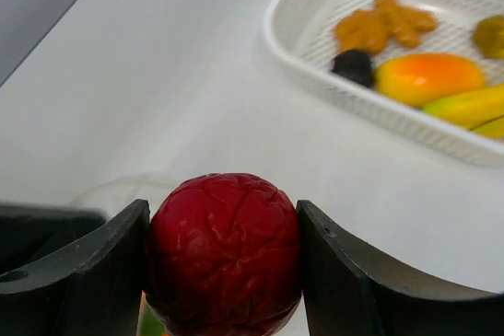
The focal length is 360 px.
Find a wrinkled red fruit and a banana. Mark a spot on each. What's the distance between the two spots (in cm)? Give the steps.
Wrinkled red fruit: at (223, 258), depth ≈ 10.9 cm
Banana: at (483, 107), depth ≈ 36.3 cm
Gap in the image plane ≈ 27.0 cm
Depth gap = 36.3 − 10.9 = 25.4 cm
Straight-line distance = √(gap in the image plane² + depth gap²) = √(27.0² + 25.4²) = 37.1 cm
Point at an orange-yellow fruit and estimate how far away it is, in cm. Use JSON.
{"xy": [427, 76], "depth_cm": 40.0}
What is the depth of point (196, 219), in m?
0.115
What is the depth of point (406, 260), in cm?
38.4
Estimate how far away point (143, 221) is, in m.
0.125
